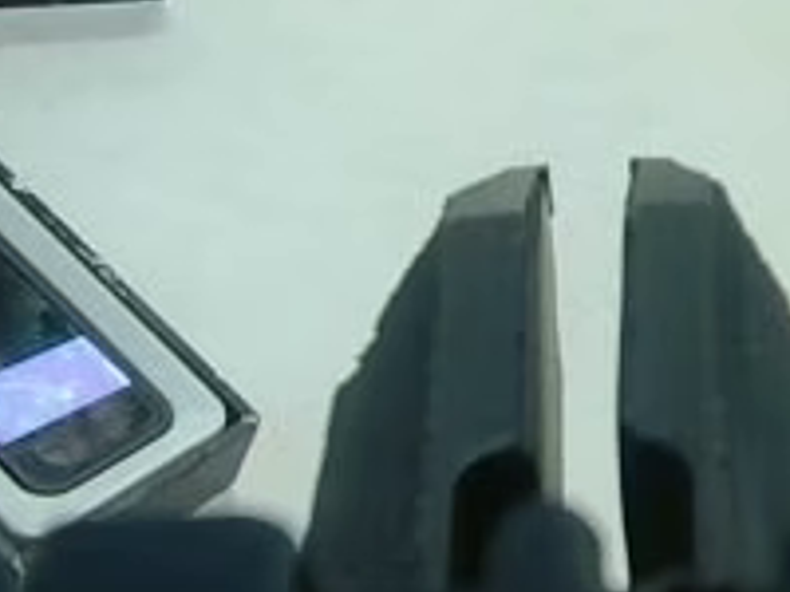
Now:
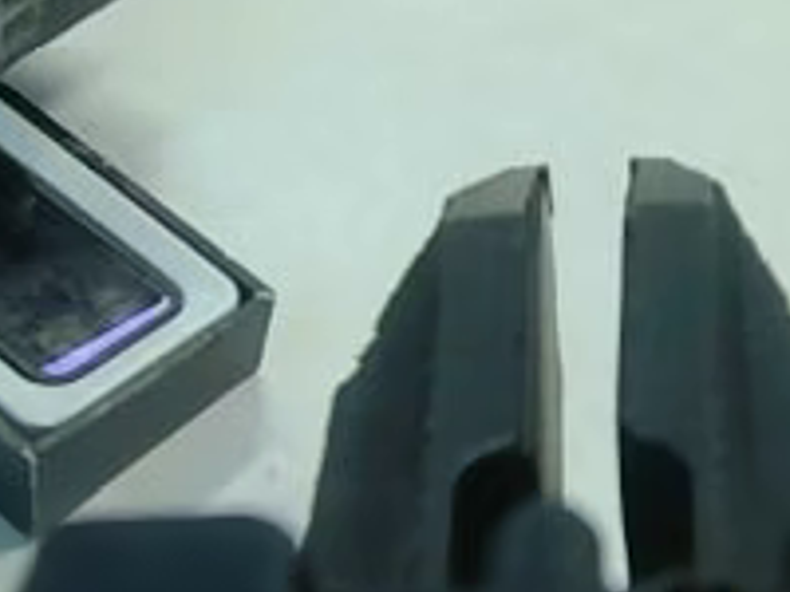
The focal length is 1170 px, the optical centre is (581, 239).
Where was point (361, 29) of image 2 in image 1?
[358, 148]
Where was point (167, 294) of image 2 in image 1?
[159, 410]
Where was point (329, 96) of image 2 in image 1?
[322, 213]
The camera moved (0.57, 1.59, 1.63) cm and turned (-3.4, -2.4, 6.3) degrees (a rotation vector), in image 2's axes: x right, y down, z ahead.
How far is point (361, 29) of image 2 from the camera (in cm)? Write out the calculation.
Match in image 1: (358, 148)
Lens distortion: small
Corrected for the turn = (358, 148) rotated by (3.4, 2.4, -6.3) degrees = (395, 101)
Disparity in y = 101 − 29 = 72 px
Pixels from centre = 101 − 239 = -138 px
Depth = (focal length × move down − pixels from centre × move ahead) / disparity = (1170 × 1.59 − (-138) × 1.63) / 72 = (1860.3 − (-224.94)) / 72 = 2085.24 / 72 = 29.0 cm
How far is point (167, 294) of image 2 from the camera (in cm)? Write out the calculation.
Match in image 1: (159, 410)
Lens distortion: small
Corrected for the turn = (159, 410) rotated by (3.4, 2.4, -6.3) degrees = (234, 379)
Disparity in y = 379 − 294 = 85 px
Pixels from centre = 379 − 239 = 140 px
Depth = (focal length × move down − pixels from centre × move ahead) / disparity = (1170 × 1.59 − 140 × 1.63) / 85 = (1860.3 − 228.2) / 85 = 1632.1 / 85 = 19.2 cm
